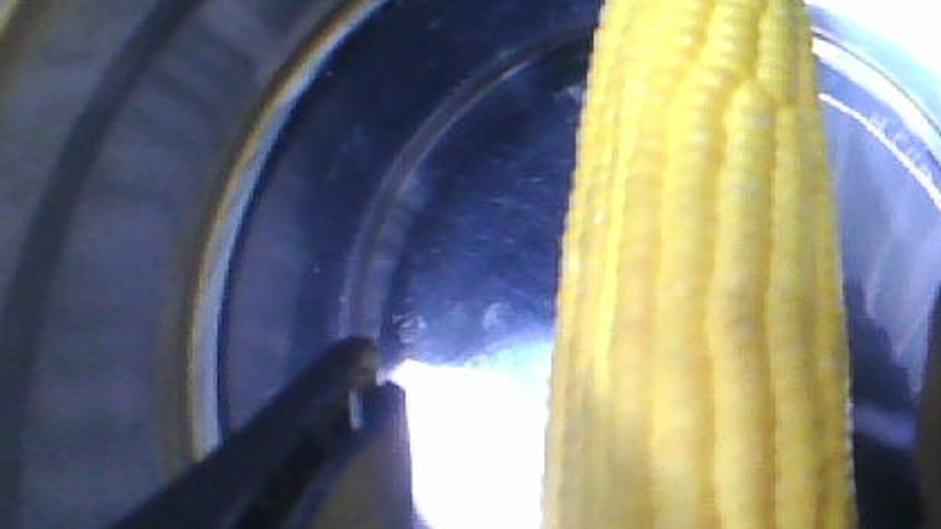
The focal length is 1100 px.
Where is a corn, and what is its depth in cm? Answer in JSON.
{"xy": [700, 505], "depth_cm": 13.5}
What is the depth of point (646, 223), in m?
0.154
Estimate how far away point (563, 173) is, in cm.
21.7
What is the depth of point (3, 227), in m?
0.168
